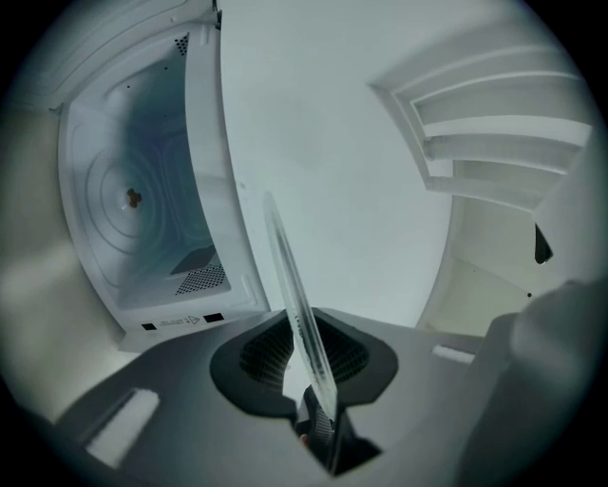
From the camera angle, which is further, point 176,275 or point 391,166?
point 391,166

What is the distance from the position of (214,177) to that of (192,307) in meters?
0.13

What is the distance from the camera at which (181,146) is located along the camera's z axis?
0.24 m

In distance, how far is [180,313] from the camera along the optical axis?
12.1 cm

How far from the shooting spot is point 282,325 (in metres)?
0.09

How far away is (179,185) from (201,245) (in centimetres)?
16.4

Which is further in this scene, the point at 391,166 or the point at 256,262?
the point at 391,166

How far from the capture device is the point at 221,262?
0.12 m

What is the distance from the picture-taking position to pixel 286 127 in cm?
38.5

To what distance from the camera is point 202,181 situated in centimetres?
9.5

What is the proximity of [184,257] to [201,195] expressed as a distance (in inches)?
8.79

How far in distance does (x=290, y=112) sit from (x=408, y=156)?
2.080 ft

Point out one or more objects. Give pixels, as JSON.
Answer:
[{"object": "white slatted fixture", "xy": [494, 123]}, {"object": "plate", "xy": [290, 285]}]

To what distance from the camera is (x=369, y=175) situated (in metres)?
0.53

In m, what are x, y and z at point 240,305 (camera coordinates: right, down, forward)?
(-0.066, 0.069, 0.140)

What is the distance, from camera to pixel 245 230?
118 mm

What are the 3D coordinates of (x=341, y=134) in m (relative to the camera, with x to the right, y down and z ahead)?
(0.144, -0.396, 0.448)
